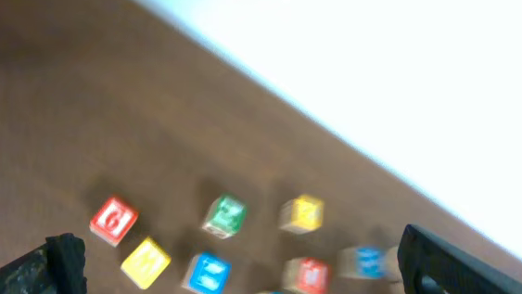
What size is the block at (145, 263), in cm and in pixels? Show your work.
True span ≈ 3.1 cm
Edge pixels: (132, 251), (158, 275)
Span in pixels = √((158 − 132)² + (275 − 251)²) = 35 px
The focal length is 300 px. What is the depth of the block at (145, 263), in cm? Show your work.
Depth = focal length × true span / span in pixels = 300 × 3.1 / 35 = 26.6 cm
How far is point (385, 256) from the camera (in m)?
0.39
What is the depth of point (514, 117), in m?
0.32
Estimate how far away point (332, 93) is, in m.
0.41
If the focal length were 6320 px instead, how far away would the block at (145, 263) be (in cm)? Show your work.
Depth = focal length × true span / span in pixels = 6320 × 3.1 / 35 = 559.8 cm
